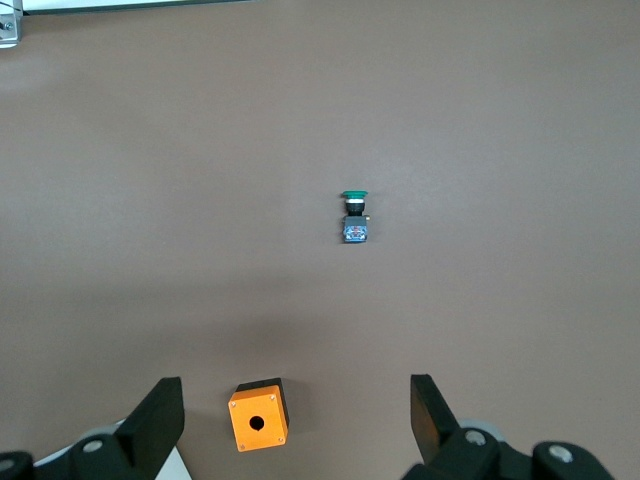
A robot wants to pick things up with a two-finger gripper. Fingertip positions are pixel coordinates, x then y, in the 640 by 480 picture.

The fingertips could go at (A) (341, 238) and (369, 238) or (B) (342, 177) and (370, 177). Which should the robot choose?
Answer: A

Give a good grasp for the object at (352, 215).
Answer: [[338, 216], [373, 216]]

